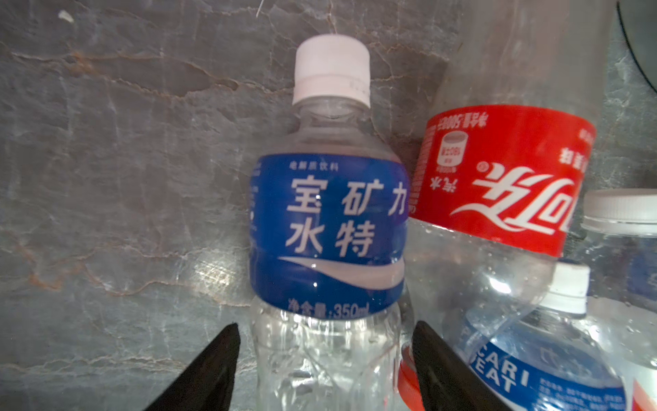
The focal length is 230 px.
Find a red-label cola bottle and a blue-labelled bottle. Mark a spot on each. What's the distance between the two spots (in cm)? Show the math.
Red-label cola bottle: at (510, 137), depth ~ 8.1 cm
Blue-labelled bottle: at (329, 183), depth ~ 6.8 cm
Gap across the image ~ 6.5 cm
Depth gap = 8.1 - 6.8 = 1.3 cm
Distance = sqrt(gap across the image**2 + depth gap**2) = sqrt(6.5**2 + 1.3**2) = 6.6 cm
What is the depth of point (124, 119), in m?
0.113
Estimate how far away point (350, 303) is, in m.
0.070
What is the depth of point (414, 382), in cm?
10.8
